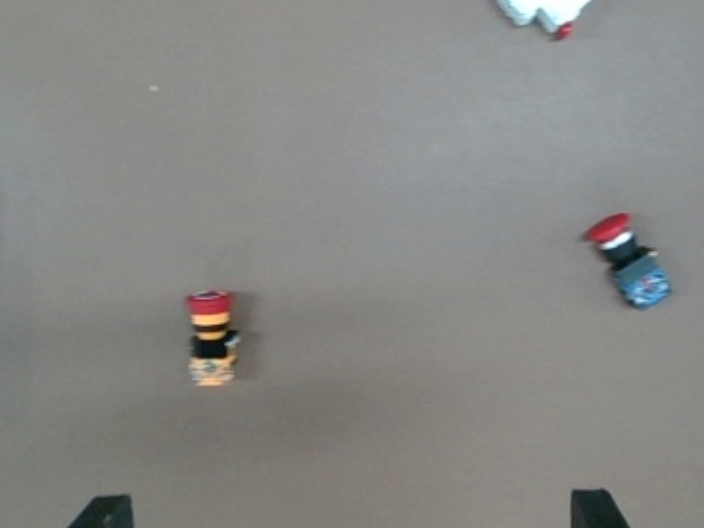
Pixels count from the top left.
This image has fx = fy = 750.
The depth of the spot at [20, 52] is 65.8 centimeters.
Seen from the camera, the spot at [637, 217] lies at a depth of 62.8 centimeters.
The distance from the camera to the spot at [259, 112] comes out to 64.6 centimeters.
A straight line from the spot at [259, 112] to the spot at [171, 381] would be 25.1 centimeters long.
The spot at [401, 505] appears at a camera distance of 67.3 centimeters.
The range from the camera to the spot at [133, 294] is 67.3 centimeters.
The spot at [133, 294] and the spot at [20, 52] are 23.3 centimeters apart.
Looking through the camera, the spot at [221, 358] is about 64.4 centimeters away.
